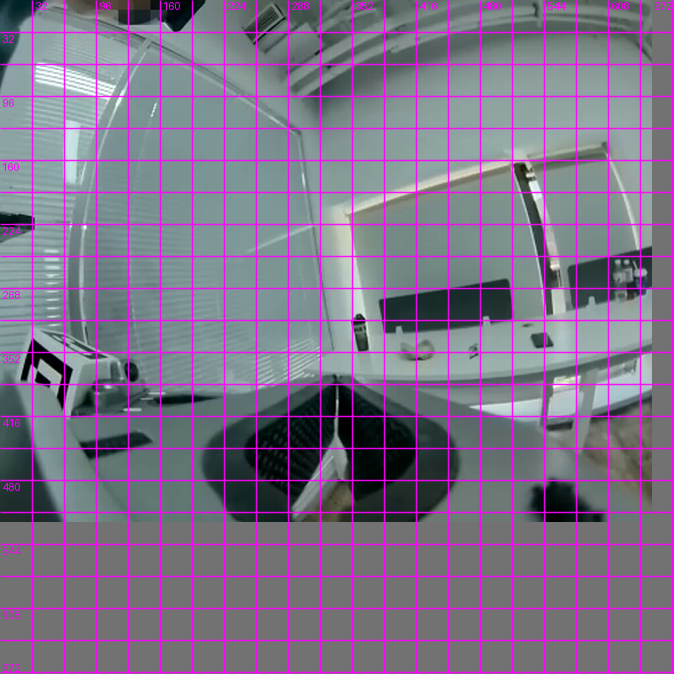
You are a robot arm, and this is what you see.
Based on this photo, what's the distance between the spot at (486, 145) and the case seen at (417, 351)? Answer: 52.3in
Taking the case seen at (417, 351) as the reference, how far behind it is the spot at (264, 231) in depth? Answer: 9.7in
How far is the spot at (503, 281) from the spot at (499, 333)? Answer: 11.9in
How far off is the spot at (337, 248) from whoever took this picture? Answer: 61.3in
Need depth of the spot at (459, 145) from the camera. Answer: 45.0in
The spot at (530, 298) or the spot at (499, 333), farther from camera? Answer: The spot at (530, 298)
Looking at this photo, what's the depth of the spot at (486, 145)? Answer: 41.1in
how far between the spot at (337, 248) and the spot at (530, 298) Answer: 53.6in
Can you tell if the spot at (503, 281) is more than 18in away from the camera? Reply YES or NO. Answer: YES
